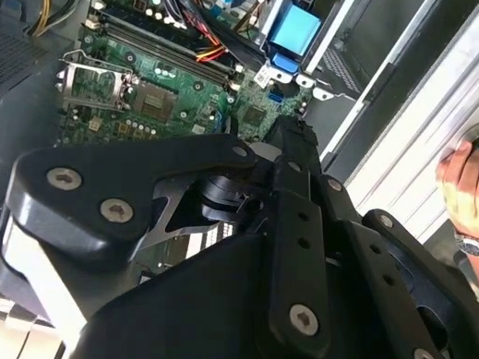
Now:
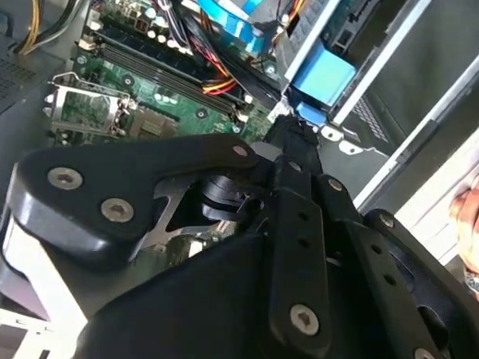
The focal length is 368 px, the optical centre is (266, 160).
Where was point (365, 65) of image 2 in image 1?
[330, 17]
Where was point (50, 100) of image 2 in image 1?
[61, 76]
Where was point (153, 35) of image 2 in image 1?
[151, 13]
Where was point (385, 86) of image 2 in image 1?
[361, 49]
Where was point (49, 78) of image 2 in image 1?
[60, 56]
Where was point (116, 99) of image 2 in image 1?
[120, 74]
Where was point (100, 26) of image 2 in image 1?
[103, 6]
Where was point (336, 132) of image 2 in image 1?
[309, 80]
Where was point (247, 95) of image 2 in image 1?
[238, 63]
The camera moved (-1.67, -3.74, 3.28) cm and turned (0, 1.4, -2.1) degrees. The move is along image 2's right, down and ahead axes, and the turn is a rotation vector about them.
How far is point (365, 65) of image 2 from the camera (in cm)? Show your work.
Match in image 1: (330, 17)
Lens distortion: small
Without the rotation = (330, 17) rotated by (0, -1.4, 2.1) degrees = (326, 20)
Disparity in y = 20 - 65 = -45 px
Pixels from centre = 20 - 160 = -140 px
Depth = (focal length * move down - pixels from centre * move ahead) / disparity = (368 * (-3.74) - (-140) * 3.28) / (-45) = (-1376.32 - (-459.2)) / (-45) = -917.12 / (-45) = 20.4 cm
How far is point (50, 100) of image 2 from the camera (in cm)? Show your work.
Match in image 1: (61, 76)
Lens distortion: small
Without the rotation = (61, 76) rotated by (0, -1.4, 2.1) degrees = (52, 67)
Disparity in y = 67 - 100 = -33 px
Pixels from centre = 67 - 160 = -93 px
Depth = (focal length * move down - pixels from centre * move ahead) / disparity = (368 * (-3.74) - (-93) * 3.28) / (-33) = (-1376.32 - (-305.04)) / (-33) = -1071.28 / (-33) = 32.5 cm
